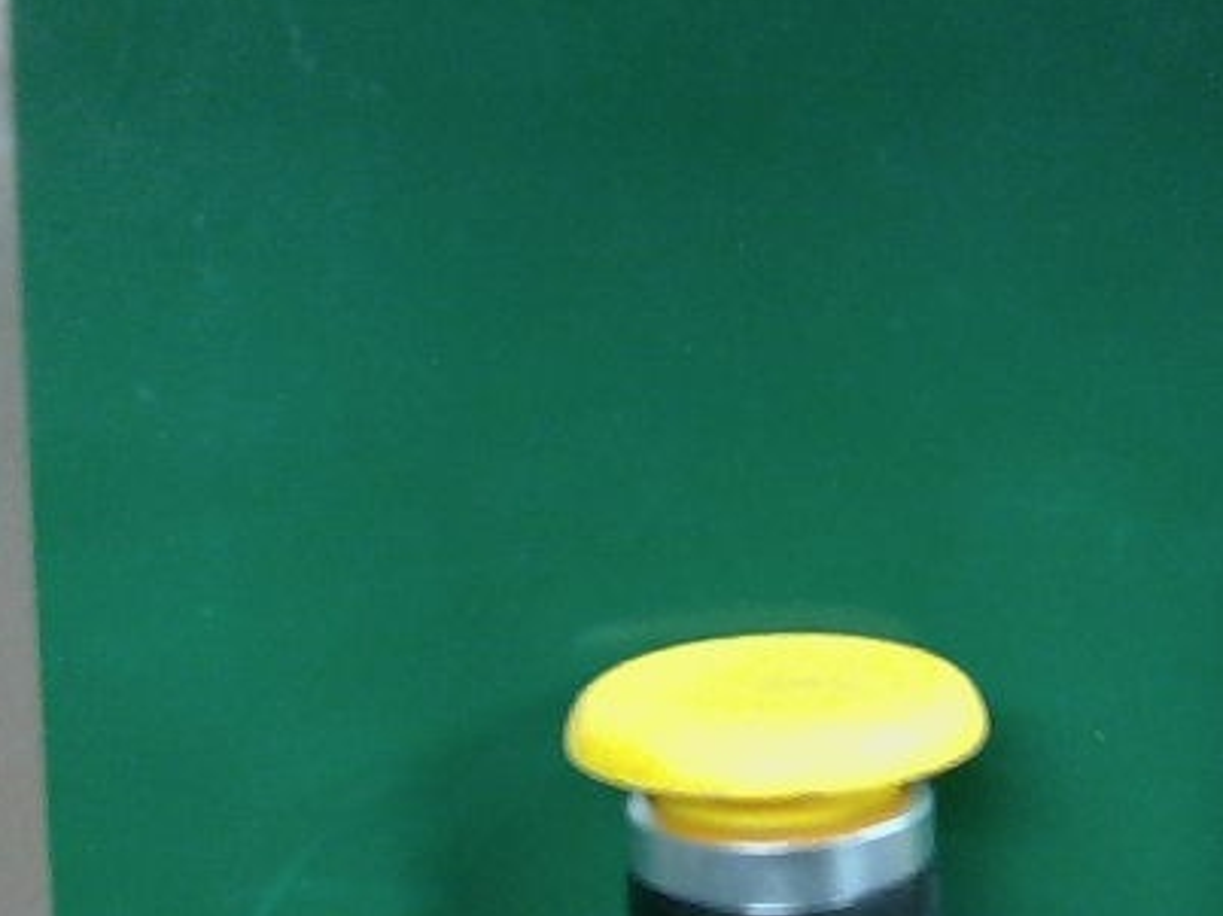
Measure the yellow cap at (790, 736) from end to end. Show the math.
Actual size ≈ 3.9 cm
Opposite edges: (567, 736), (984, 736)
Size in pixels = 984 - 567 = 417 px
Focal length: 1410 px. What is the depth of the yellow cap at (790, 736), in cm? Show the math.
Distance from the camera = focal length · actual size / size in pixels = 1410 · 3.9 / 417 = 13.2 cm
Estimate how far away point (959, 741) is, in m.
0.13
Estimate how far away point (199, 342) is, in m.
0.14
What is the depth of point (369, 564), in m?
0.14
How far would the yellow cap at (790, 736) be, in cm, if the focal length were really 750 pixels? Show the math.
Distance from the camera = focal length · actual size / size in pixels = 750 · 3.9 / 417 = 7.0 cm
